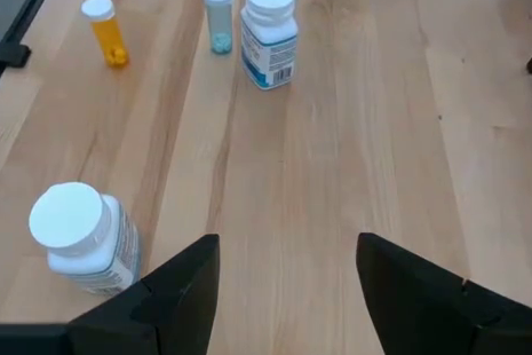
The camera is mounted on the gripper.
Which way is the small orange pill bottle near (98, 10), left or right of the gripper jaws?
Going by the photo, left.
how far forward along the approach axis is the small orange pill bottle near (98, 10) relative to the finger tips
The small orange pill bottle near (98, 10) is 0.248 meters ahead.
